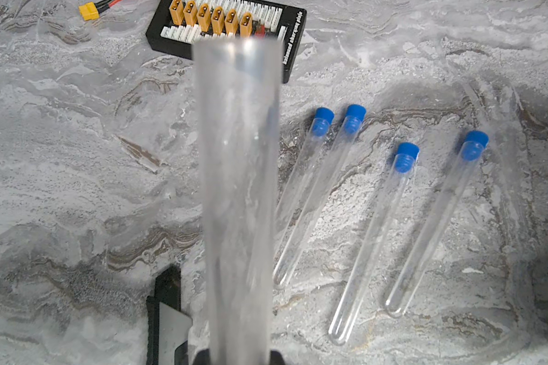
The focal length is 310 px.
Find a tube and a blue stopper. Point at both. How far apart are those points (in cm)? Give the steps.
Tube: pixel (455, 183), depth ≈ 25.6 cm
Blue stopper: pixel (322, 120), depth ≈ 26.5 cm
Gap across the image ≈ 11.9 cm
Depth gap = 26.5 - 25.6 = 0.9 cm
Distance = sqrt(gap across the image^2 + depth gap^2) = sqrt(11.9^2 + 0.9^2) = 11.9 cm
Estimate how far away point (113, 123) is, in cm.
29.1
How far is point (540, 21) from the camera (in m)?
0.300
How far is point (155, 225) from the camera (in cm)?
26.0
